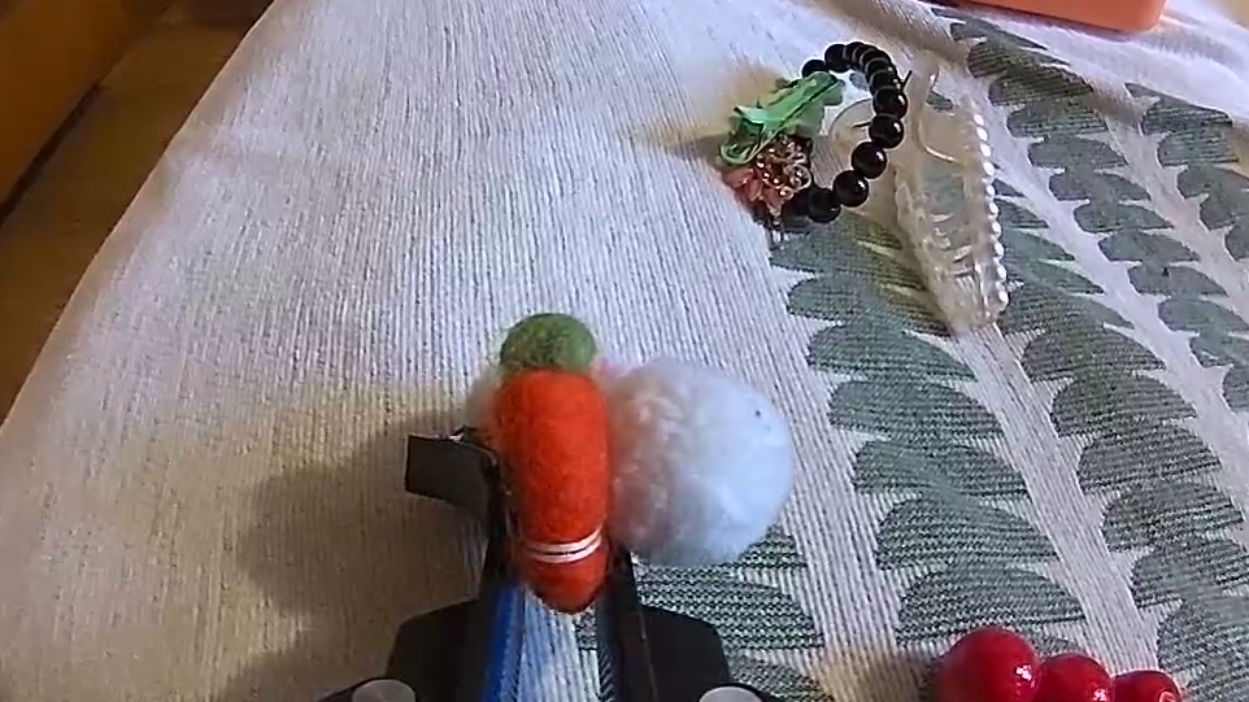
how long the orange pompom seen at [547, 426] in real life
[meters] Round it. Around 0.03 meters, longest side.
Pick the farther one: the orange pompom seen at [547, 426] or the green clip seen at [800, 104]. My answer is the green clip.
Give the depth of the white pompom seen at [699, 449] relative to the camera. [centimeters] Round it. Close to 10 centimeters.
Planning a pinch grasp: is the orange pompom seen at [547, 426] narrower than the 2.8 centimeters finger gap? Yes
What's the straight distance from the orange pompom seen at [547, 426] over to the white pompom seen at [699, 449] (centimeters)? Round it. Roughly 2 centimeters in a straight line.
